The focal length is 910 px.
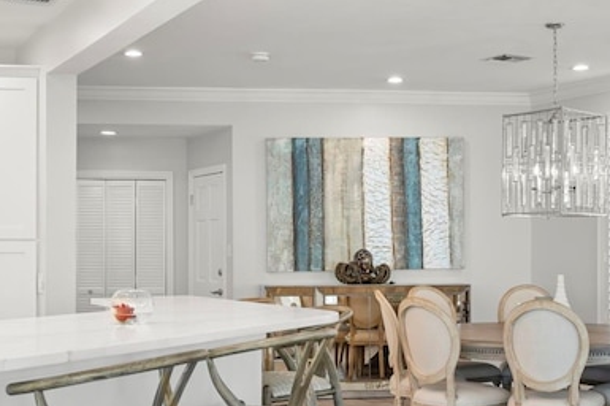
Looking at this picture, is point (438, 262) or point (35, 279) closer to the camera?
point (35, 279)

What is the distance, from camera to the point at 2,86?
5250mm

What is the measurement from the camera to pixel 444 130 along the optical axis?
322 inches

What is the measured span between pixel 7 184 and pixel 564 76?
4432 millimetres

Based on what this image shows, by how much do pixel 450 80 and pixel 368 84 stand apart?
0.69 m

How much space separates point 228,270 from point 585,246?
310cm

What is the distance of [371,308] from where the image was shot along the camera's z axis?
7592 millimetres

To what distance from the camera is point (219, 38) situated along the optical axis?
19.5ft

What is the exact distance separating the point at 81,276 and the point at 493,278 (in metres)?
4.08

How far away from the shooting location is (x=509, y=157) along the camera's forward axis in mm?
5907

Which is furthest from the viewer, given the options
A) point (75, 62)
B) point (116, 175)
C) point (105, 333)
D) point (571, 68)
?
point (116, 175)

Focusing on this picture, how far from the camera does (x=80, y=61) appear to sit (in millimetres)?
5157

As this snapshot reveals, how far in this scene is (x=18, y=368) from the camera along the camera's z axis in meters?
2.28

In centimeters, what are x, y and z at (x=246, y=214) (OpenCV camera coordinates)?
(-51, 11, 797)

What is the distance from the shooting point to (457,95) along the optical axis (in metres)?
8.16

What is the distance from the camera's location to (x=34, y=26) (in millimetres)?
5407

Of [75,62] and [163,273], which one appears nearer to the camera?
[75,62]

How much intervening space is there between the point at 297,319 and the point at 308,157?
4.77 metres

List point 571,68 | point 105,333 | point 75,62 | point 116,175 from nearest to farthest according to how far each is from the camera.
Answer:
point 105,333 < point 75,62 < point 571,68 < point 116,175

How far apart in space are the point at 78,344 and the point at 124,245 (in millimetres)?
6766

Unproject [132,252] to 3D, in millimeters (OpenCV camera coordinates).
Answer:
(-1745, 506, 9205)

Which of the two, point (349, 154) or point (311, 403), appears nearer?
point (311, 403)

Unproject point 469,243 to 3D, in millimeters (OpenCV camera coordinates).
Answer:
(1472, 362, 8127)
